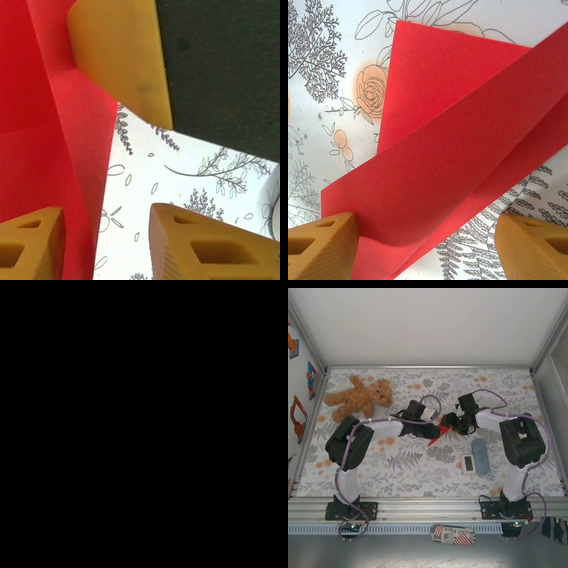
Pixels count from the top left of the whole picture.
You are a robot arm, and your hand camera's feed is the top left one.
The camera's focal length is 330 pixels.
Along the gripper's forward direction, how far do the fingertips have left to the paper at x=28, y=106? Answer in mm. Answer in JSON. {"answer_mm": 31}
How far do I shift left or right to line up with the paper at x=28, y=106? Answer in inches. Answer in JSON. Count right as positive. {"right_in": -1.1}
